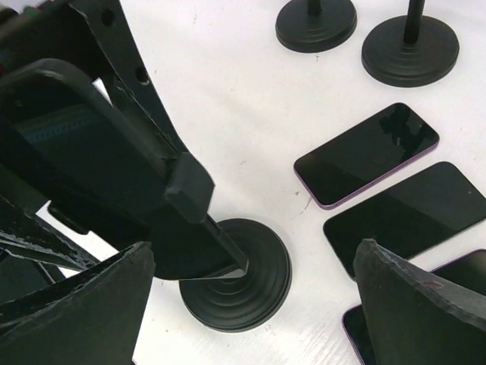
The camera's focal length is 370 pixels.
If the image were rotated 180 degrees, which side would the black phone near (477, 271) be on, right or left?
left
If the black phone were dragged vertically to the bottom of the photo, would the bottom-right quarter contain it?
yes
